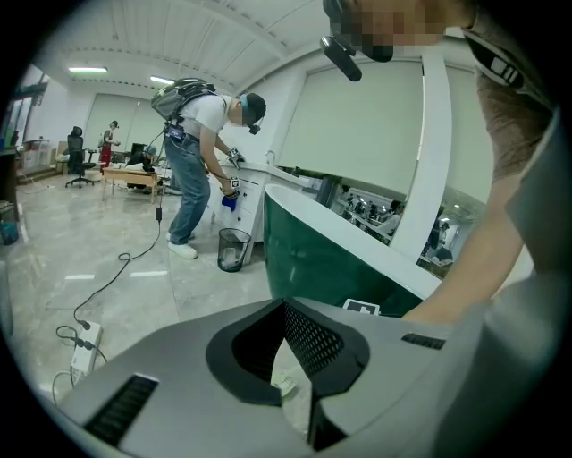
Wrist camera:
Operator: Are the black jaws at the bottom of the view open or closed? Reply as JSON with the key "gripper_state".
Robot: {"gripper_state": "open"}
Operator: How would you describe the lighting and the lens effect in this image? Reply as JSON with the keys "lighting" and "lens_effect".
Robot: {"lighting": "bright indoor lighting", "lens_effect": "fisheye distortion with dark corners"}
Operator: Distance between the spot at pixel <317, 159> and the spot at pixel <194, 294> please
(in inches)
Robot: about 62.0 in
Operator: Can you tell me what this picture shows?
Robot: A wide fisheye view from a gripper shows a bright indoor room with a shiny tiled floor, where a person in a cap and backpack leans over a white cabinet near a large green and white tub-like object, while another person's arm is close to the camera.
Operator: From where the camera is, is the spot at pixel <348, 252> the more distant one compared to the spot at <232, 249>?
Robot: no
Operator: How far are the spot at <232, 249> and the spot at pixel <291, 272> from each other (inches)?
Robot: about 24.5 in
